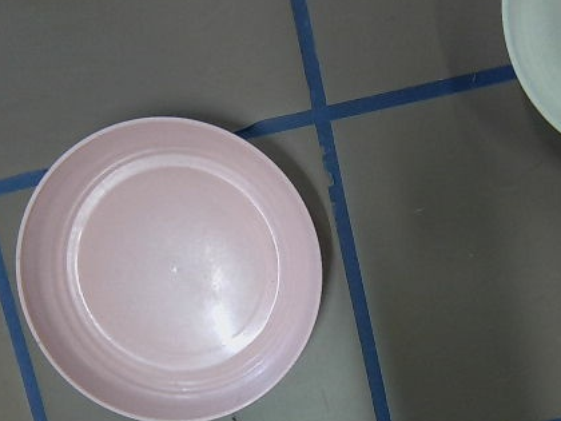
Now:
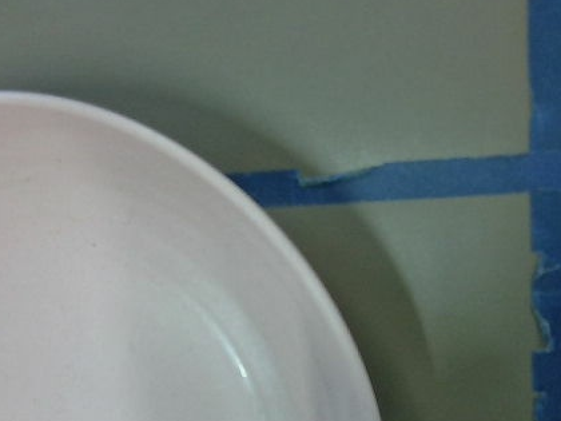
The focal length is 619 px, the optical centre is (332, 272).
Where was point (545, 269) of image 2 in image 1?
[326, 152]
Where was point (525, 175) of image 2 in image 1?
[312, 117]
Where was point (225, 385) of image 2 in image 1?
[208, 219]
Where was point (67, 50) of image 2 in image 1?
[122, 92]
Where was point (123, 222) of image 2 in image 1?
[158, 156]
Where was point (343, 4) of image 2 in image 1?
[234, 62]
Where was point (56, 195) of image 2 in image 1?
[130, 149]
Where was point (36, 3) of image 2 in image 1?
[106, 74]
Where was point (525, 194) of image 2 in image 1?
[314, 124]
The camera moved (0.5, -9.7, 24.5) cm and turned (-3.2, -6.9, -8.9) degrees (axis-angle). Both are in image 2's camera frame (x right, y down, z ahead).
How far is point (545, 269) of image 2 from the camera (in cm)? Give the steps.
Same point in image 1: (326, 152)
Lens distortion: small
Corrected for the turn = (326, 152) rotated by (3.2, 6.9, 8.9) degrees = (423, 121)
Shift in y = 121 − 269 = -148 px
Pixels from centre = 121 − 272 = -151 px
Depth = (focal length × move down − pixels from centre × move ahead) / shift = (619 × (-9.7) − (-151) × 24.5) / (-148) = (-6004.3 − (-3699.5)) / (-148) = -2304.8 / (-148) = 15.6 cm
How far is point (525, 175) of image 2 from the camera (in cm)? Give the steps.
Same point in image 1: (312, 117)
Lens distortion: small
Corrected for the turn = (312, 117) rotated by (3.2, 6.9, 8.9) degrees = (414, 83)
Shift in x = 414 − 525 = -111 px
Pixels from centre = 414 − 332 = 82 px
Depth = (focal length × move right − pixels from centre × move ahead) / shift = (619 × 0.5 − 82 × 24.5) / (-111) = (309.5 − 2009) / (-111) = -1699.5 / (-111) = 15.3 cm
